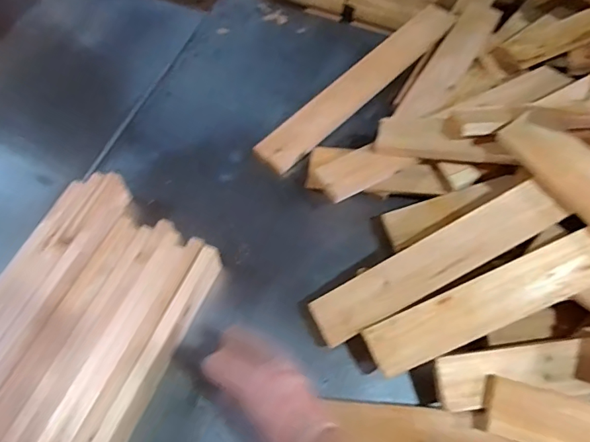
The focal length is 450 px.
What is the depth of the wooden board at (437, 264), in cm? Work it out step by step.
Opposite edges: (317, 328), (549, 197)
Actual span ≈ 36.6 cm
Apparent span = √((549 − 317)² + (328 − 197)²) = 266 px
Distance = focal length × actual span / apparent span = 450 × 36.6 / 266 = 61.9 cm
